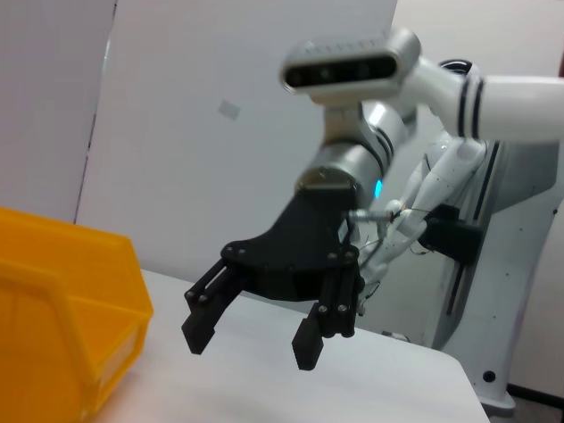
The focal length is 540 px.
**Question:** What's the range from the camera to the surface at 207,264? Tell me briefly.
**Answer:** The estimated depth of the surface at 207,264 from the camera is 84.8 centimetres.

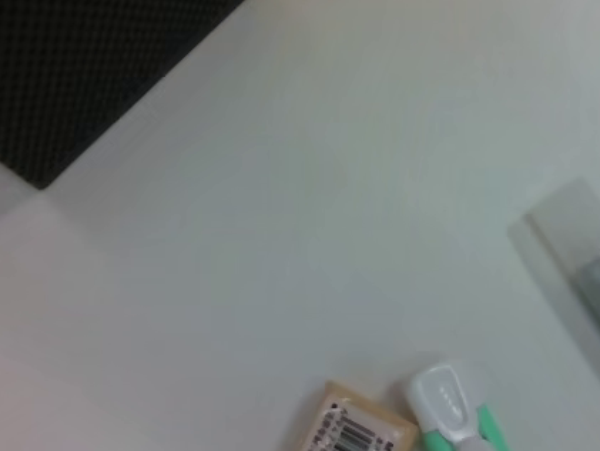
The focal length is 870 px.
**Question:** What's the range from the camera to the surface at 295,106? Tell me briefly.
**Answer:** The estimated depth of the surface at 295,106 from the camera is 21.0 centimetres.

